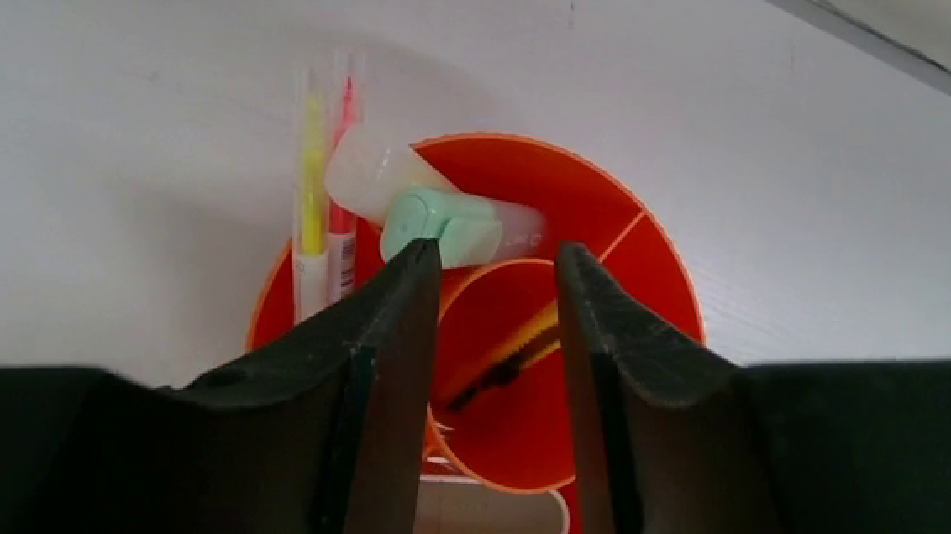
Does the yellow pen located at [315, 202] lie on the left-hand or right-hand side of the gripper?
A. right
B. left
B
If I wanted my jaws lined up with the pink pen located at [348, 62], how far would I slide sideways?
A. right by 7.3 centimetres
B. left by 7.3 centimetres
B
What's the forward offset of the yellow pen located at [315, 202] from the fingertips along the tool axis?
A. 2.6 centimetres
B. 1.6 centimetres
A
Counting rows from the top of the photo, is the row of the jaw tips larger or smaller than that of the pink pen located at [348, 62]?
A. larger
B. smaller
A
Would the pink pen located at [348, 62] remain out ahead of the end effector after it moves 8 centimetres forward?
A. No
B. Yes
B
